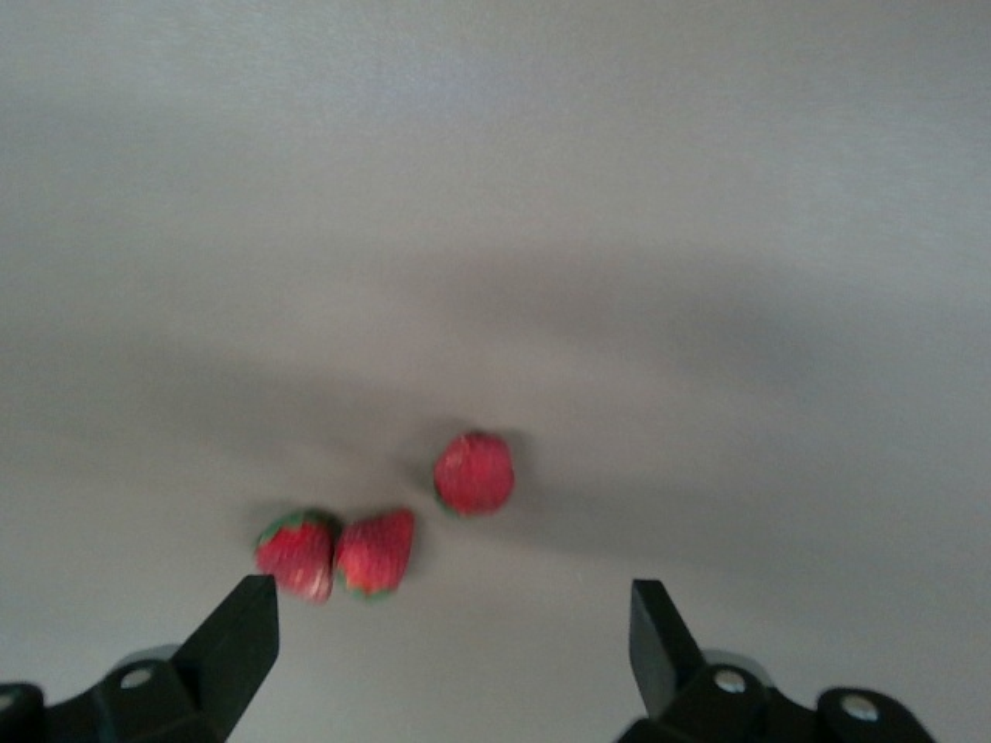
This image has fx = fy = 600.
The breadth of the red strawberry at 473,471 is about 3.1 centimeters.
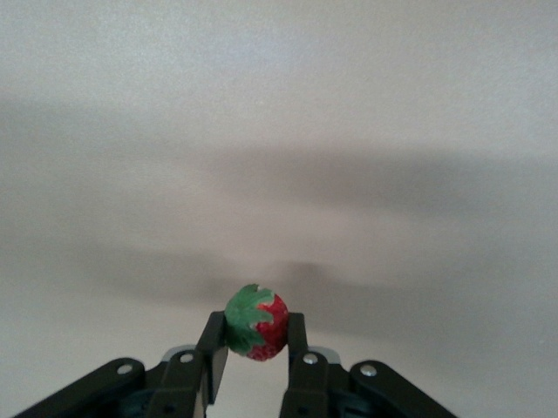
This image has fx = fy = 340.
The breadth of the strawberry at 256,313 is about 2.7 centimeters.
